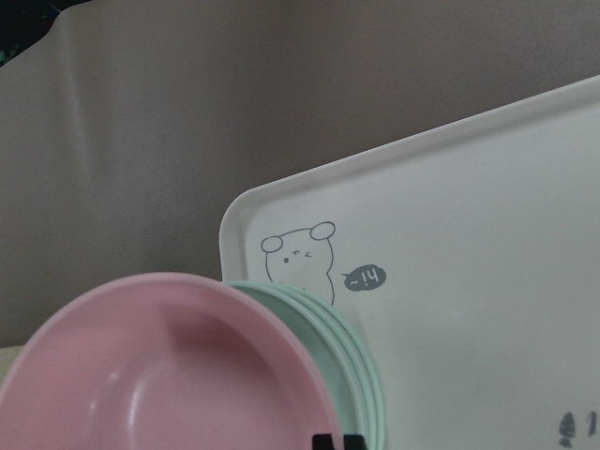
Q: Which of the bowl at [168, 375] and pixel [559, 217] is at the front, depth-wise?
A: the bowl at [168, 375]
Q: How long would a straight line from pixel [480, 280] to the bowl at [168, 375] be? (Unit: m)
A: about 0.176 metres
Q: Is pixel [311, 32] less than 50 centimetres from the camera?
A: yes
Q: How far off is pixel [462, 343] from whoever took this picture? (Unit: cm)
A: about 24.9 centimetres
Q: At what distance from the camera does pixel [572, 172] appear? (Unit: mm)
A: about 238 millimetres
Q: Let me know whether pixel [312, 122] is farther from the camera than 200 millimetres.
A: yes
